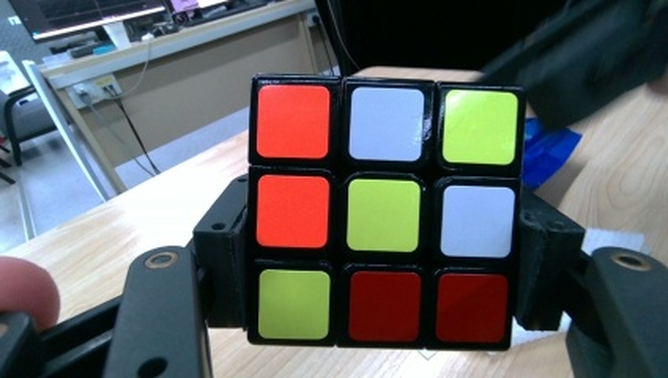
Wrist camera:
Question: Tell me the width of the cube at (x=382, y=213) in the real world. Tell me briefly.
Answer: About 2.4 inches, judging by the image.

